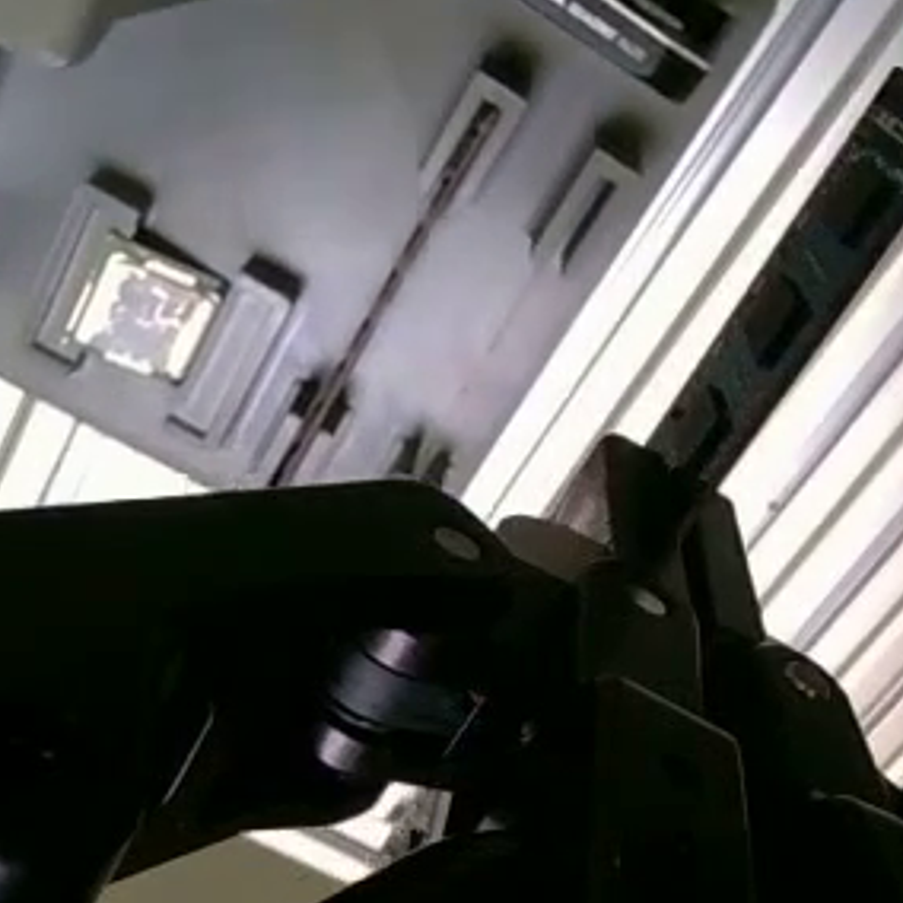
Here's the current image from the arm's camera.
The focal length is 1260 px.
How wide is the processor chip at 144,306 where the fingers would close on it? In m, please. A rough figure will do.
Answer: ~0.04 meters.
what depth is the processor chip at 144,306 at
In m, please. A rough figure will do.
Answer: ~0.36 meters.
